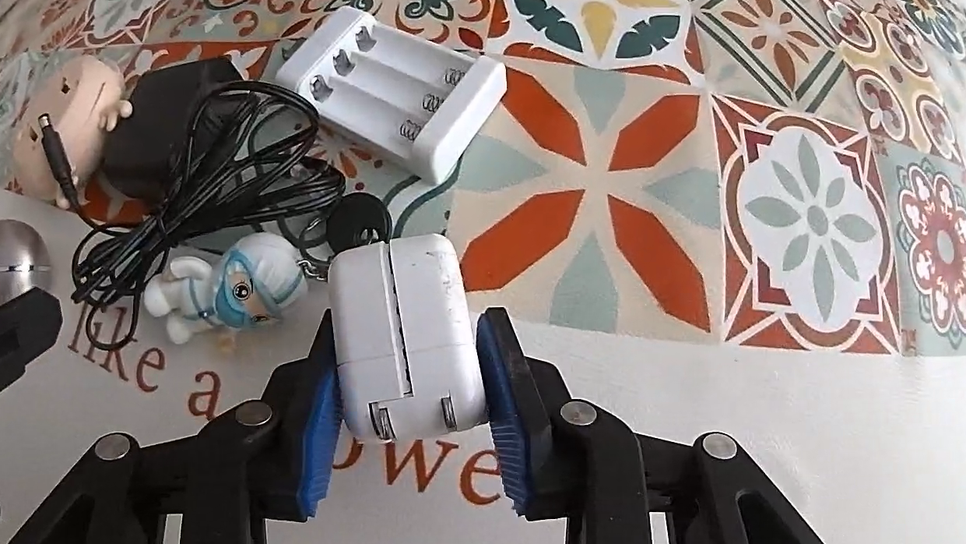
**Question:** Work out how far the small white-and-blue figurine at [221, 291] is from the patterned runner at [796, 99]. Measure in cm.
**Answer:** 23.0 cm.

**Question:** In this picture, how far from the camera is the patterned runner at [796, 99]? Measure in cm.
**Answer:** 15.4 cm.

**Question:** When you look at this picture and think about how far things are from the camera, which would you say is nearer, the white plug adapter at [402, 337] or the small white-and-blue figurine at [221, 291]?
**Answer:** The white plug adapter.

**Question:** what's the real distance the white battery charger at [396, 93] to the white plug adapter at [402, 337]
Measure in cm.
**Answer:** 10.0 cm.

